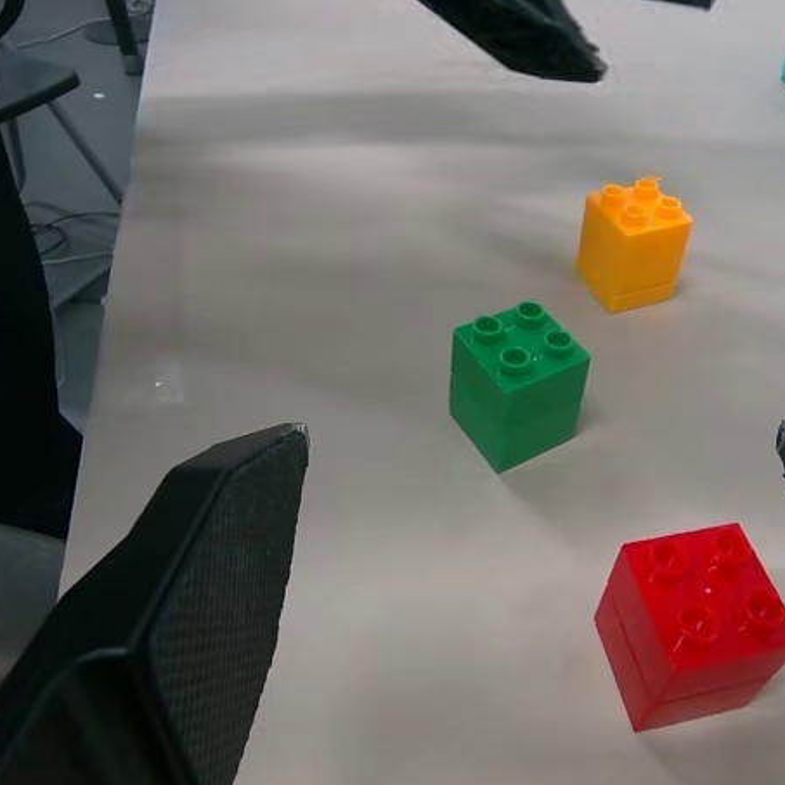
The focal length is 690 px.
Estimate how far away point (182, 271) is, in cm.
27.3
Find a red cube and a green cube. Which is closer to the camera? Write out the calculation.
Red cube: pixel (694, 624), depth ~ 13.6 cm
Green cube: pixel (517, 366), depth ~ 18.5 cm
Depths: 13.6 < 18.5
Answer: red cube
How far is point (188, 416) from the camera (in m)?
0.22
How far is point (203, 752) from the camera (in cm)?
6.4
